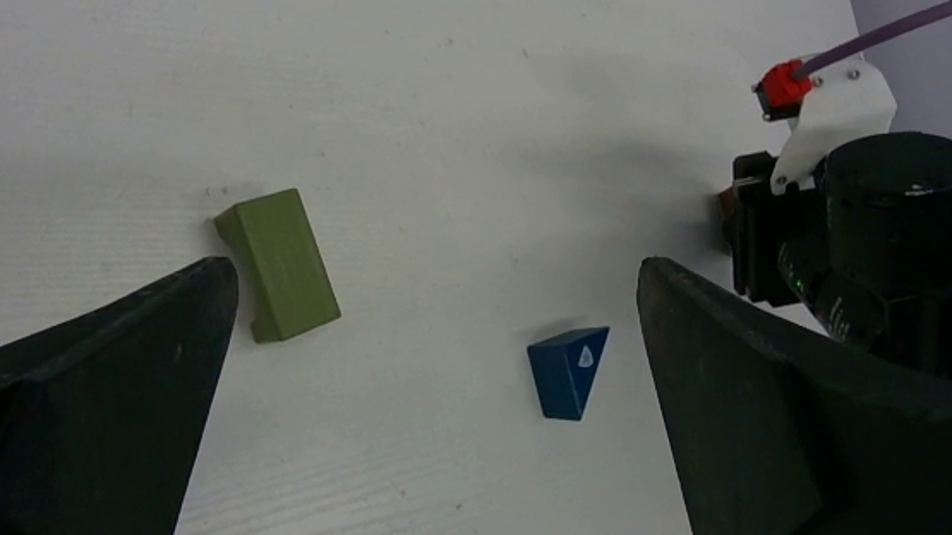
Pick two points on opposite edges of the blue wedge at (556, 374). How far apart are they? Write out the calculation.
True span ≈ 3.6 cm
Endpoints: (532, 374), (596, 374)
Span in the image = 596 - 532 = 64 px
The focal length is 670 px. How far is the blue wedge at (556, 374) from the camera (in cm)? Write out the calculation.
Depth = focal length × true span / span in the image = 670 × 3.6 / 64 = 37.7 cm
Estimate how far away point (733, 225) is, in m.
0.444
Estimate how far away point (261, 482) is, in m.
0.282
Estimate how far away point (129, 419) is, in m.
0.104
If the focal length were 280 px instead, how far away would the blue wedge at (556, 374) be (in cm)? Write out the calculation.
Depth = focal length × true span / span in the image = 280 × 3.6 / 64 = 15.8 cm
